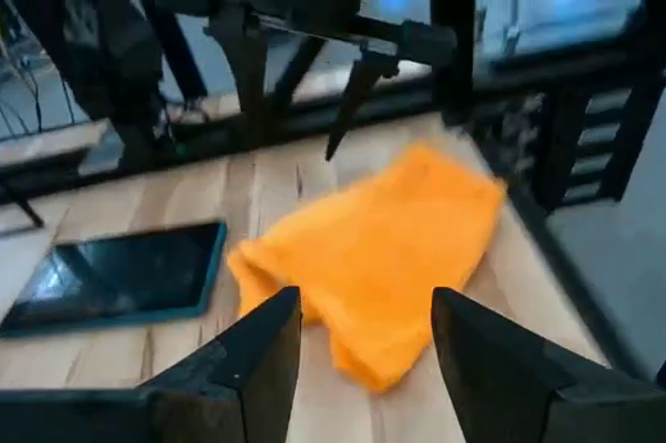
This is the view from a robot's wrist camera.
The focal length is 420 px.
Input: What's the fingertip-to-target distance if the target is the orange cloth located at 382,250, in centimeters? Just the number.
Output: 19
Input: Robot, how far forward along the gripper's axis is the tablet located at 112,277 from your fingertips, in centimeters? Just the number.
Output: 25
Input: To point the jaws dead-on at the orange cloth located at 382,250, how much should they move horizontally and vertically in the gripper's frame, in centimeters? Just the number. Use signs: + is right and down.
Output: (2, 6)
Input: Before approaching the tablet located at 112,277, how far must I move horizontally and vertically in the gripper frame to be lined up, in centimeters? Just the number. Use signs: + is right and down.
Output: (-22, 11)
